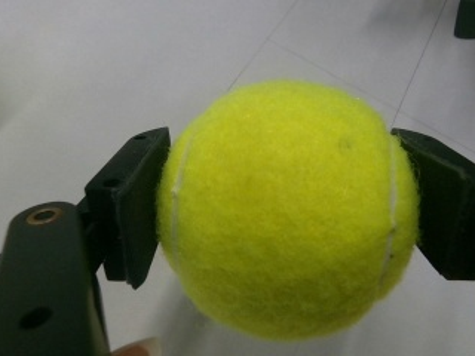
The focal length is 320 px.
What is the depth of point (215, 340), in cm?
13.2
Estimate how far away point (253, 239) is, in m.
0.072
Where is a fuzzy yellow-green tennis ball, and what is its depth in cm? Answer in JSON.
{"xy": [287, 195], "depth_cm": 7.2}
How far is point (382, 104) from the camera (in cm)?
19.7
